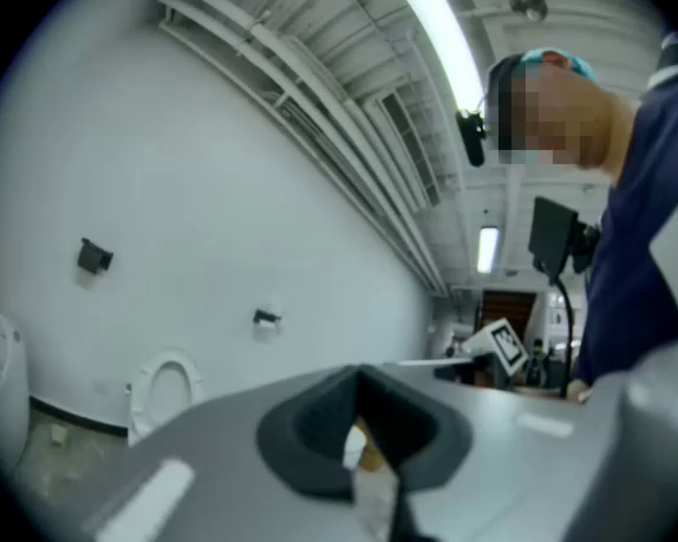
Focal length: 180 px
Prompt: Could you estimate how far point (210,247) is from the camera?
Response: About 0.977 m

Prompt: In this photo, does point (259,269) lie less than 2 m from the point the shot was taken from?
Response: Yes

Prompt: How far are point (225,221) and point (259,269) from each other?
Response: About 0.393 m

